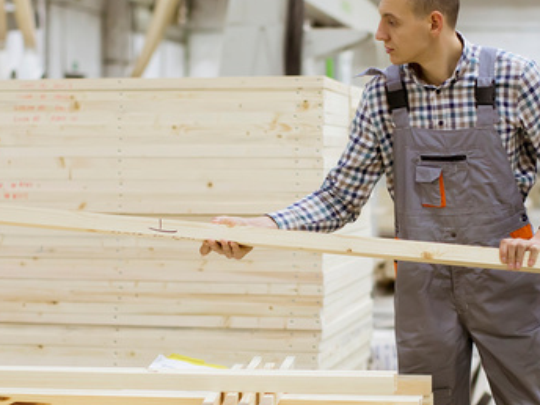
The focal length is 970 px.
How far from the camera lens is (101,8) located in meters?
19.8

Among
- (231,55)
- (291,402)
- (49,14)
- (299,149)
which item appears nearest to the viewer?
(291,402)

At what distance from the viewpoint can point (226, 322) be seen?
4738 millimetres

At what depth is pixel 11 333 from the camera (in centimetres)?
498

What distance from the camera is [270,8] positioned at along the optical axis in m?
6.98

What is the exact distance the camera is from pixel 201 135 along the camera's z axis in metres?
4.75

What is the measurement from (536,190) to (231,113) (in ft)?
52.1

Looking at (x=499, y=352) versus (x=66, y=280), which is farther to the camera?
(x=66, y=280)

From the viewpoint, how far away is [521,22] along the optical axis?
74.1 feet

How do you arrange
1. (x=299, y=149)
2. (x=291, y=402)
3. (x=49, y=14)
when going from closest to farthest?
(x=291, y=402) → (x=299, y=149) → (x=49, y=14)

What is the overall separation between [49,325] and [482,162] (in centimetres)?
276

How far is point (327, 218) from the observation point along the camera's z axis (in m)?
3.23

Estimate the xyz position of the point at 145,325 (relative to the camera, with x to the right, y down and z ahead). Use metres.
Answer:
(-0.61, 0.61, 4.83)

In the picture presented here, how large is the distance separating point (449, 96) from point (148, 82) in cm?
215

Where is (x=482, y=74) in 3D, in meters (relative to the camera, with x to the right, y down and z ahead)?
(0.66, -0.40, 2.97)

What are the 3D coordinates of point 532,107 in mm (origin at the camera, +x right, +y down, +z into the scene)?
(817, -296, 2967)

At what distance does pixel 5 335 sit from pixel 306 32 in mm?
3687

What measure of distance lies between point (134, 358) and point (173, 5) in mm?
3932

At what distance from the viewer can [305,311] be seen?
15.3 ft

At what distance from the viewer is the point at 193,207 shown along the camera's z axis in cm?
477

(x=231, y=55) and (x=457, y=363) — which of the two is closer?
(x=457, y=363)

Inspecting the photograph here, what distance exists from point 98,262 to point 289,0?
2.96 metres

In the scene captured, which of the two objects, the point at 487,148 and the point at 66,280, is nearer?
the point at 487,148
